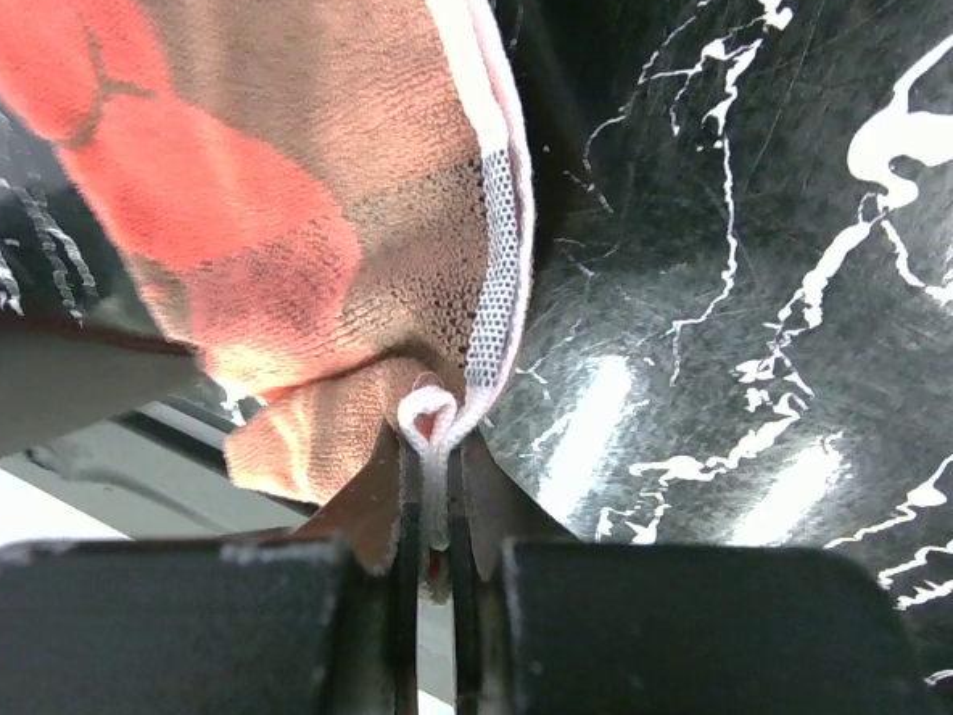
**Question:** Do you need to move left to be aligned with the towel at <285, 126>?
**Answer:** yes

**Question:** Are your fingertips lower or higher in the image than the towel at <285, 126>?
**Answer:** lower

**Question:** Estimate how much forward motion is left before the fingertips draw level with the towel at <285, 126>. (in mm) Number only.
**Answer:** 53

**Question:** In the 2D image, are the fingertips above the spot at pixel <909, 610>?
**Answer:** yes

